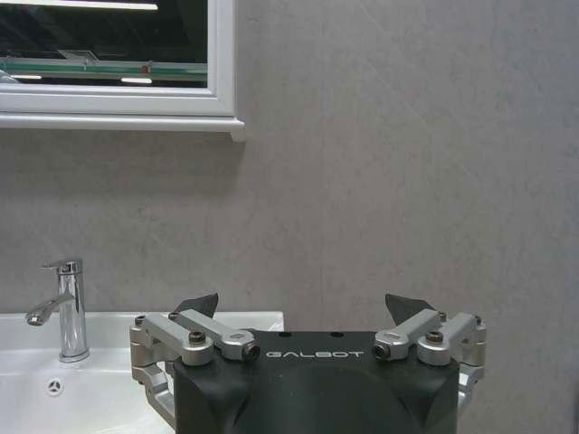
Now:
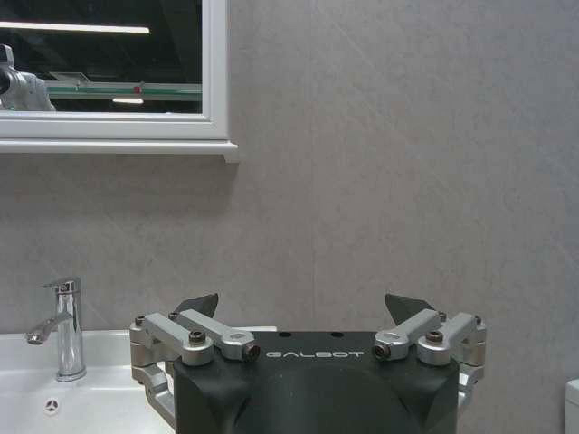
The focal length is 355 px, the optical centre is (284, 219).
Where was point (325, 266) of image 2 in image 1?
[334, 250]
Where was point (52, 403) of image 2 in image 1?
[55, 384]
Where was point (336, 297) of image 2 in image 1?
[345, 282]
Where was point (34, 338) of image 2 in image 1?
[35, 319]
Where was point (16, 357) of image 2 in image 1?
[19, 337]
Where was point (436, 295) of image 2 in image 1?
[450, 283]
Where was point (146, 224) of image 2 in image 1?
[149, 204]
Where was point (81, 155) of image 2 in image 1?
[83, 131]
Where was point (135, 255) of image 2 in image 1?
[138, 236]
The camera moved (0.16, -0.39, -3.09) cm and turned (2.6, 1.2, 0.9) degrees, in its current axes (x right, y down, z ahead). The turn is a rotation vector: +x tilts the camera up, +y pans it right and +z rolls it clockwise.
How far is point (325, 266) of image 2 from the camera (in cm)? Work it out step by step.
Same point in image 1: (334, 250)
Lens distortion: small
Corrected for the turn = (334, 250) rotated by (-2.6, -1.2, -0.9) degrees = (327, 265)
Parallax in x = 327 - 325 = 2 px, too small to triangulate
Depth ≈ 79.7 cm
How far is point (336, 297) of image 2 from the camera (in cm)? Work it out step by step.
Same point in image 1: (345, 282)
Lens distortion: small
Corrected for the turn = (345, 282) rotated by (-2.6, -1.2, -0.9) degrees = (339, 298)
Parallax in x = 339 - 336 = 3 px, too small to triangulate
Depth ≈ 79.8 cm
